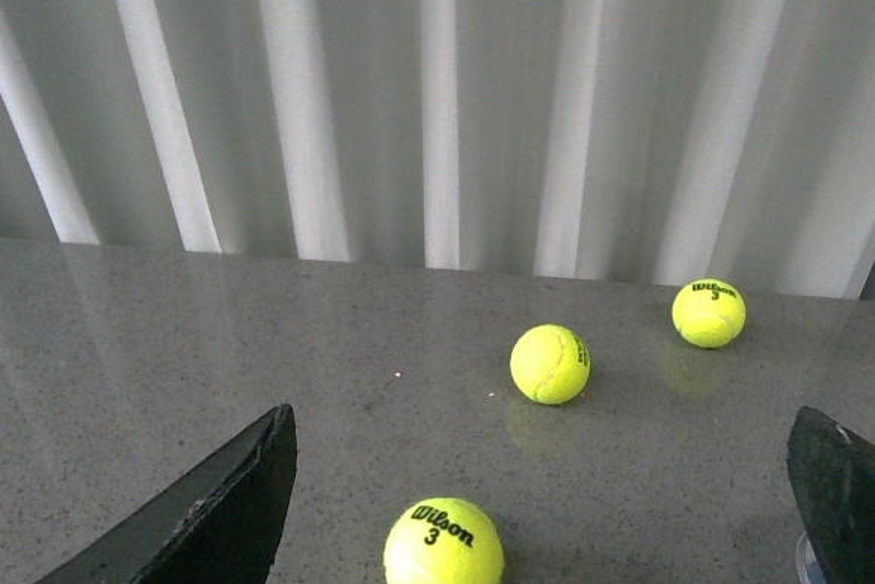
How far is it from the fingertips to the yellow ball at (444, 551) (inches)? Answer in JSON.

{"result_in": 9.8}

